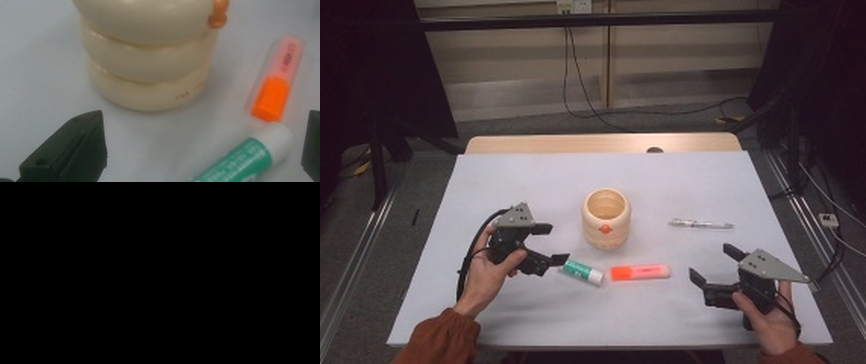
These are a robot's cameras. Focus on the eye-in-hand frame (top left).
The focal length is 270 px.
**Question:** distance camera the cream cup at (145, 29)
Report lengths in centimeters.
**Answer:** About 14.8 cm

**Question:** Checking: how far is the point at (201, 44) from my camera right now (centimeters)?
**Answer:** About 17.7 cm

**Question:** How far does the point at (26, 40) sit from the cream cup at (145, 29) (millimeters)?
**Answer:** About 162 mm

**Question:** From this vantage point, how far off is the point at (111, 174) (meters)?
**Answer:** About 0.178 m

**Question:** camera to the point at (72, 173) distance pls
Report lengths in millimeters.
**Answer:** About 72 mm

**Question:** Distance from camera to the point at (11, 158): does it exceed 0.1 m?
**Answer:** Yes

